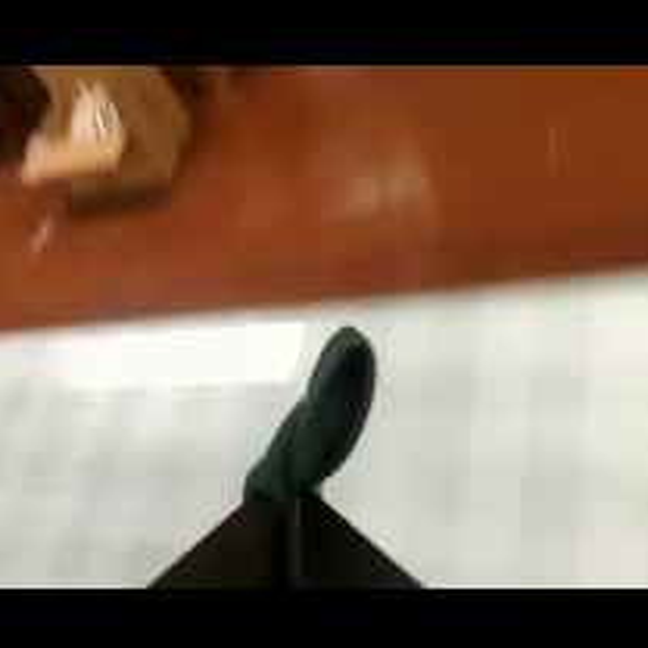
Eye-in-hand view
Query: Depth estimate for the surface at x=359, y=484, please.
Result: roughly 51.7 centimetres
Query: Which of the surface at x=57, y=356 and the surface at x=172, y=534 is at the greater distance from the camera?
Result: the surface at x=57, y=356
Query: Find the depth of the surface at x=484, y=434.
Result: roughly 50.1 centimetres
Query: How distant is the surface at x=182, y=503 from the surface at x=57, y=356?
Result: roughly 24.4 centimetres
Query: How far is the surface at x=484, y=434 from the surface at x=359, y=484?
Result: roughly 9.5 centimetres
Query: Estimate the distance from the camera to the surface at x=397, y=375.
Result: roughly 54.9 centimetres
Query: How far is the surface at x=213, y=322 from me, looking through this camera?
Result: roughly 65.3 centimetres
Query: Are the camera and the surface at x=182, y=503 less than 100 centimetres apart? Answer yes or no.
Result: yes
